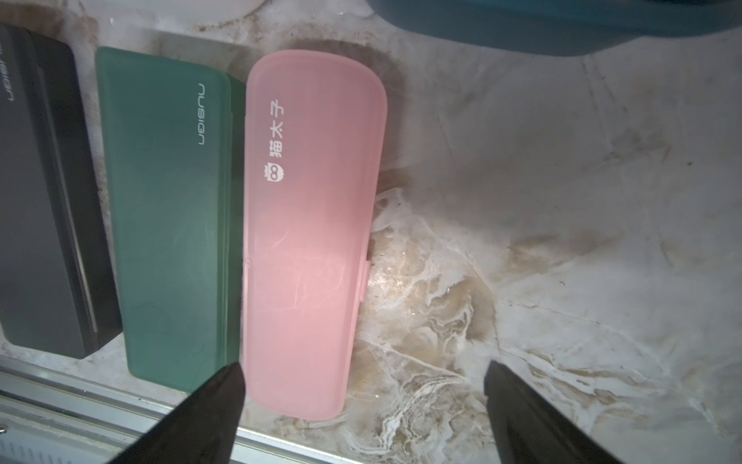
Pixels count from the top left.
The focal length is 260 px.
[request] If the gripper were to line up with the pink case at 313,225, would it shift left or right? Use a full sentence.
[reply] For alignment with the pink case at 313,225, the direction of travel is left.
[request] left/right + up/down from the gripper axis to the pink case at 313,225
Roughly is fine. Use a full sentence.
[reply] To center the pink case at 313,225 on the tool axis, the gripper moves 31 mm left and 25 mm up.
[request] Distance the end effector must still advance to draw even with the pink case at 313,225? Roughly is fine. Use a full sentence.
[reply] The forward offset of the pink case at 313,225 from the gripper's fingertips along the approach axis is 70 mm.
